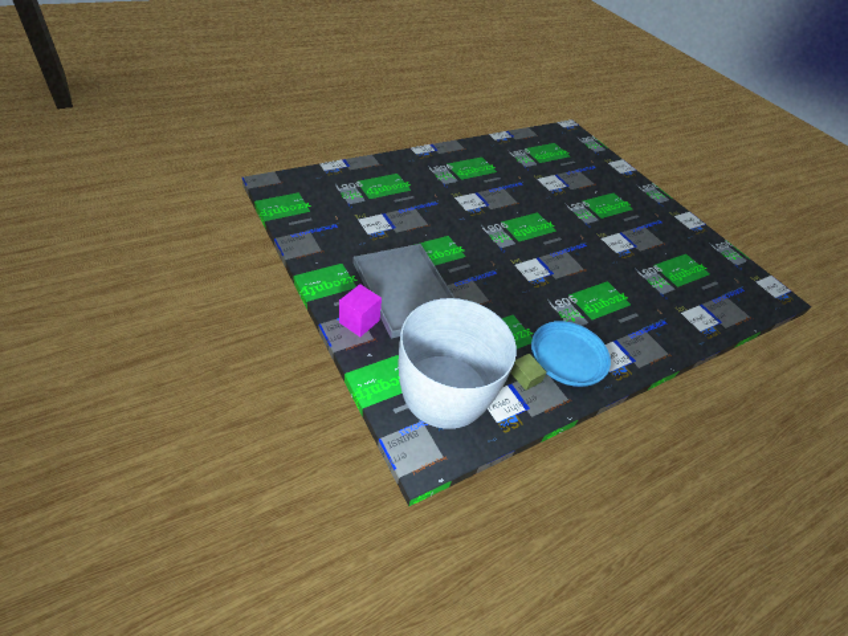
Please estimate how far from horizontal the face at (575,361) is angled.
roughly 0°
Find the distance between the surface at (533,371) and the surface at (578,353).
roughly 14.2 centimeters
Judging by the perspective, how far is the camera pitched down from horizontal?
roughly 48°
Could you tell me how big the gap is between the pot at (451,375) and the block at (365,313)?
roughly 10.7 centimeters
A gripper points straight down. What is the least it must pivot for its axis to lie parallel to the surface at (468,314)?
roughly 1°
